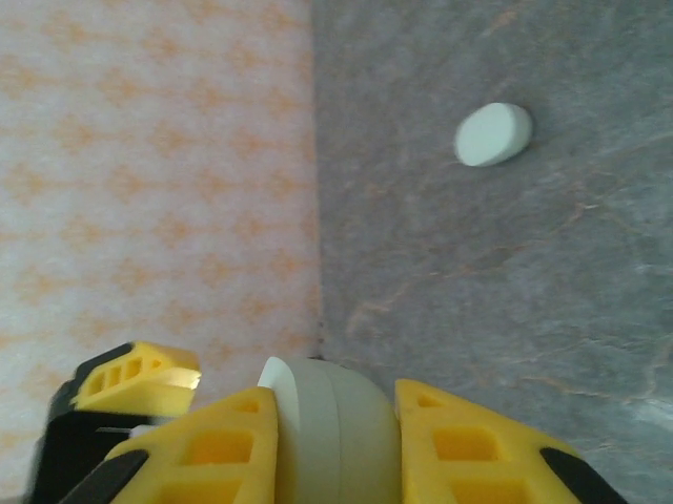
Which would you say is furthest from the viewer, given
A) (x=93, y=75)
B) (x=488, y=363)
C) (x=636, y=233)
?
(x=93, y=75)

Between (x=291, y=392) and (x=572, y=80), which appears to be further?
(x=572, y=80)

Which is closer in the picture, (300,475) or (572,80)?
(300,475)

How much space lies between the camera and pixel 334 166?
60.1 cm

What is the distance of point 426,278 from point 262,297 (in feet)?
1.254

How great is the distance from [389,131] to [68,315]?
20.76 inches

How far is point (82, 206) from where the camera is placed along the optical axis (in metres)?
0.598

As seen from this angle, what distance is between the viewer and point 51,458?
207 mm

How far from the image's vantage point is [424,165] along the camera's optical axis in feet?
1.373

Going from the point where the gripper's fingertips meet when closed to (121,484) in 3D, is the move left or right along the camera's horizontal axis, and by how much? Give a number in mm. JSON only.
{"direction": "left", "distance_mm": 30}

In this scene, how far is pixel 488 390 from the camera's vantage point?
362mm

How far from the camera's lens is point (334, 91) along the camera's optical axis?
1.916ft

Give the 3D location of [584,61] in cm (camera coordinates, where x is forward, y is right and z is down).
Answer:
(26.6, 15.9, -12.2)

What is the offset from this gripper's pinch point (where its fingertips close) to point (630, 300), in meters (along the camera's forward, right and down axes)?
(0.158, 0.178, -0.003)

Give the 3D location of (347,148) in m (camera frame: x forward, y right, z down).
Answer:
(0.563, 0.009, -0.137)

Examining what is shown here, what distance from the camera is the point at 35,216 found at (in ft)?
1.881

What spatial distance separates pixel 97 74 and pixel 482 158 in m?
0.574

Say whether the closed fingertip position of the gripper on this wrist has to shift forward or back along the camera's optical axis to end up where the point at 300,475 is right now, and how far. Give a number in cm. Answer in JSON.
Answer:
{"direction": "back", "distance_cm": 2.7}

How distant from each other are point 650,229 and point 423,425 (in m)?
0.241

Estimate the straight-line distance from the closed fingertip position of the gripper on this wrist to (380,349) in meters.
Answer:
0.441

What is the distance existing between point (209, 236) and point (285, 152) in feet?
0.652

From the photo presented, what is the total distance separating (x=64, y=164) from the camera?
0.585 metres

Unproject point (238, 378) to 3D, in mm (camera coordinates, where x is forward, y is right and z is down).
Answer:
(720, -180, 228)

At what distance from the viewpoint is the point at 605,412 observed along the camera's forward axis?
270mm

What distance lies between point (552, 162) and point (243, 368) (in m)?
0.603

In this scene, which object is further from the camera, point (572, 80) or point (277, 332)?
point (277, 332)

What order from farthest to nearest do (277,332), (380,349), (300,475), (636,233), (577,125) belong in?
(277,332)
(380,349)
(577,125)
(636,233)
(300,475)
